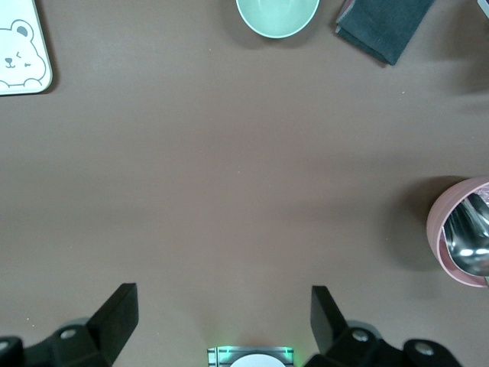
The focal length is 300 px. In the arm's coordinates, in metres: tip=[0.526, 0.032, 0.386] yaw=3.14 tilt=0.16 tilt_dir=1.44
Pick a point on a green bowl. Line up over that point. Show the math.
Green bowl: pixel (272, 18)
Going straight down, the gripper lands at: (242, 159)
Error right in the picture ~ 0.052 m
Error up in the picture ~ 0.227 m
Picture right, in the arm's axes = (cos(yaw), sin(yaw)) = (cos(3.14), sin(3.14)) = (-1.000, 0.002)
Picture up, in the arm's axes = (-sin(yaw), cos(yaw)) = (-0.002, -1.000)
Move = error right * picture right + error up * picture up = 0.052 * (-1.000, 0.002) + 0.227 * (-0.002, -1.000) = (-0.052, -0.227) m
New position = tip + move = (0.526, 0.032) + (-0.052, -0.227) = (0.474, -0.195) m
Length of the move = sqrt((-0.052)**2 + (-0.227)**2) = 0.233 m
Lined up to begin with (within 0.02 m)? 0.233 >= 0.02, so no
